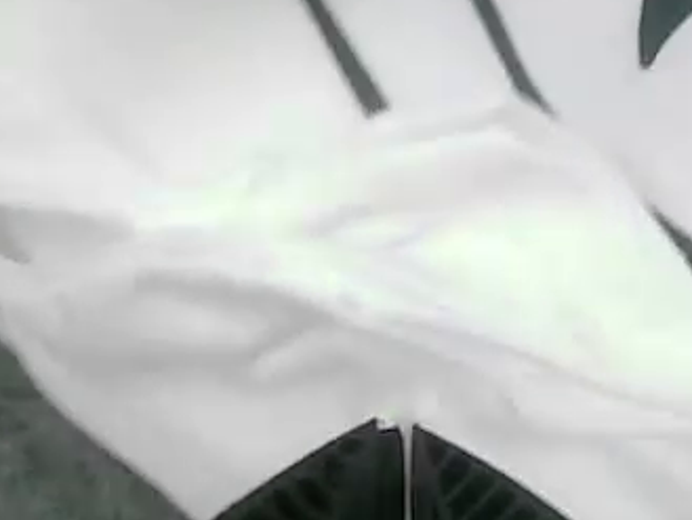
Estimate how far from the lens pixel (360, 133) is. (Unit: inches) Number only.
5.4

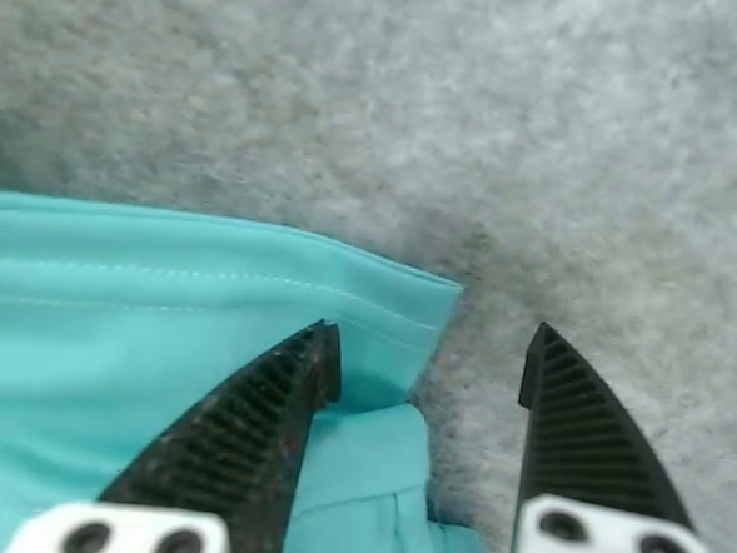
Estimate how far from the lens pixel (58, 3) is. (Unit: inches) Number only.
4.0

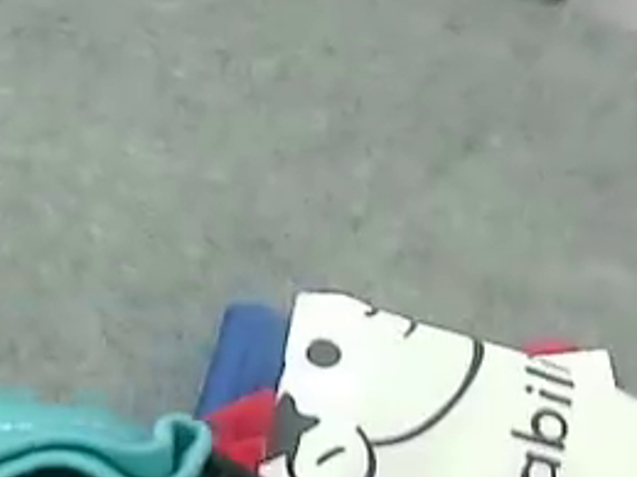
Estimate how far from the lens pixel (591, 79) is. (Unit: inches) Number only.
20.5

